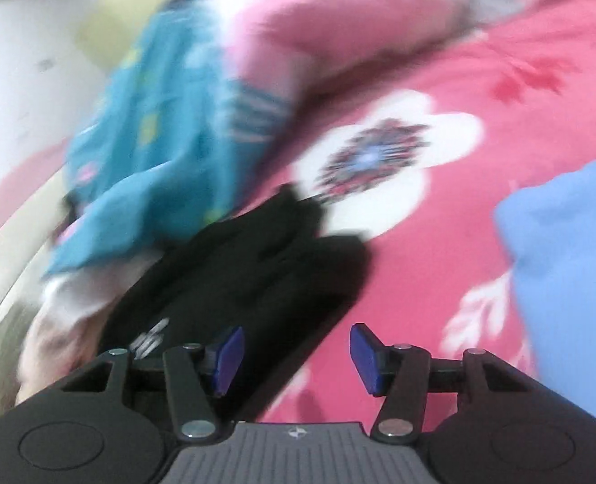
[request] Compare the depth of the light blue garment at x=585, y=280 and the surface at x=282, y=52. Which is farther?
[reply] The surface at x=282, y=52
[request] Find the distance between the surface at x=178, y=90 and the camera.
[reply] 60.0 cm
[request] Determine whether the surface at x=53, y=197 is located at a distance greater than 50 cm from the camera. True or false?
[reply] True
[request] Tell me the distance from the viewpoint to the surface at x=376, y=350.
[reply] 10.0 cm
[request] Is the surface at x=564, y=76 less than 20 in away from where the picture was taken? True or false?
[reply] True
